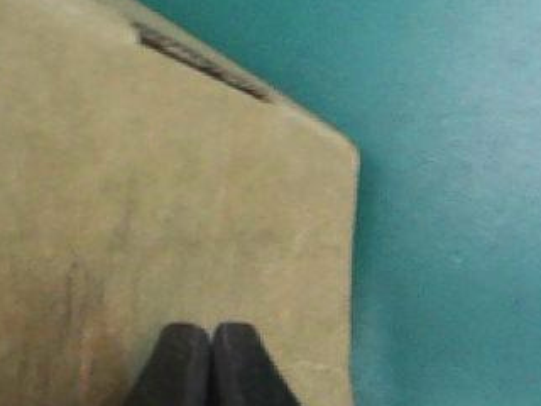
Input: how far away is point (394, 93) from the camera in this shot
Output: 9.7 inches or so.
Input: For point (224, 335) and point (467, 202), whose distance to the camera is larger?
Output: Point (467, 202) is the farther one.
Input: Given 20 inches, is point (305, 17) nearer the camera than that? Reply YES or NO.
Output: YES.
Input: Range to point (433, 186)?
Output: 9.5 inches.
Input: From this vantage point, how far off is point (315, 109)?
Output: Its depth is about 10.0 inches.
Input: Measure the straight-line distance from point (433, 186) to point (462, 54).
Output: It comes to 1.5 inches.
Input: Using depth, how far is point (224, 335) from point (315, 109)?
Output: Looks like 5.8 inches.
